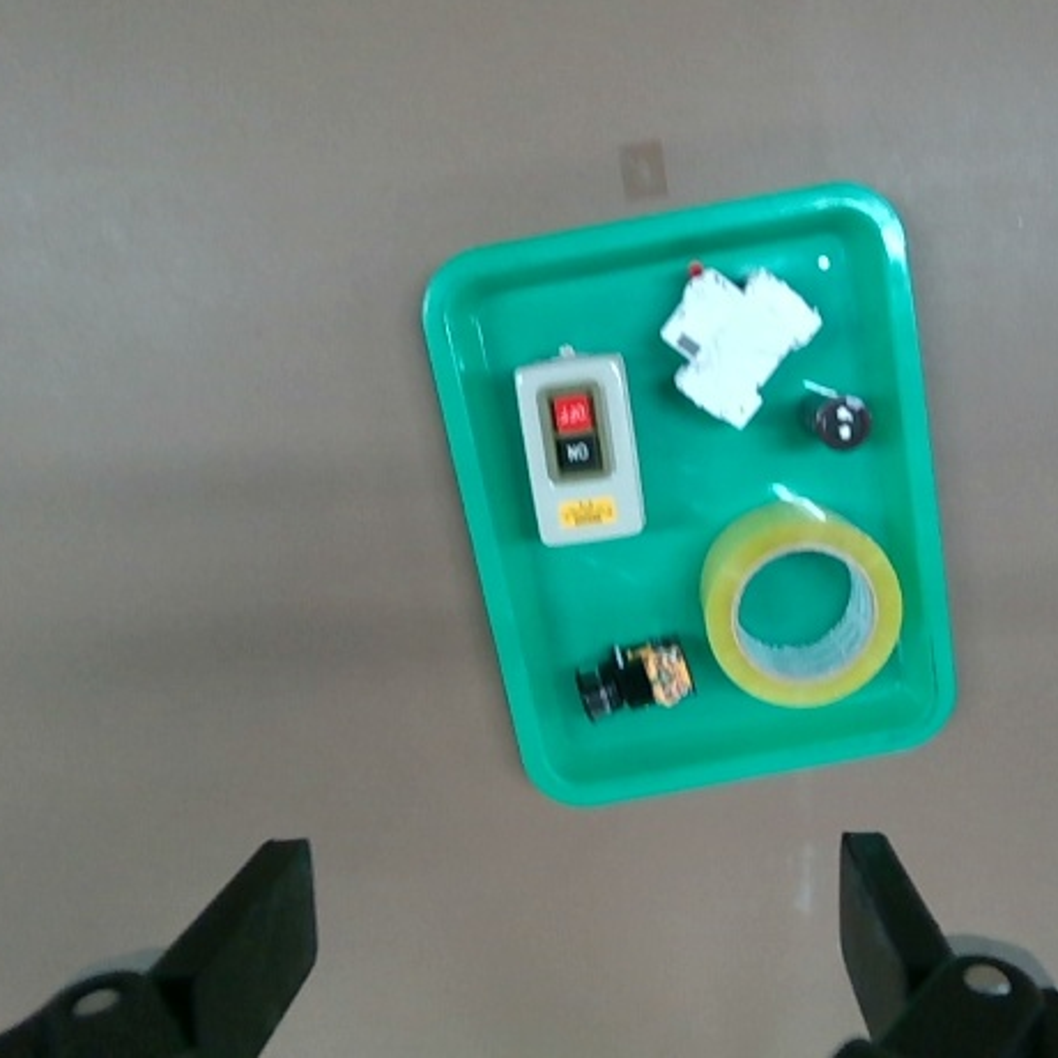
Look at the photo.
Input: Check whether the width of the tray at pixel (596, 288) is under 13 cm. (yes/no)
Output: no
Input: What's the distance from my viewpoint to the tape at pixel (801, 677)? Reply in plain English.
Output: The distance from the camera to the tape at pixel (801, 677) is 51.2 cm.
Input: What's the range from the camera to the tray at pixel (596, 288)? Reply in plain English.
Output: Seen from the camera, the tray at pixel (596, 288) lies at a depth of 50.3 cm.
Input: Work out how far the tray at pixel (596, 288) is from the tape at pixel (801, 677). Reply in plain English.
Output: A string stretched from the tray at pixel (596, 288) to the tape at pixel (801, 677) would measure 25.0 cm.
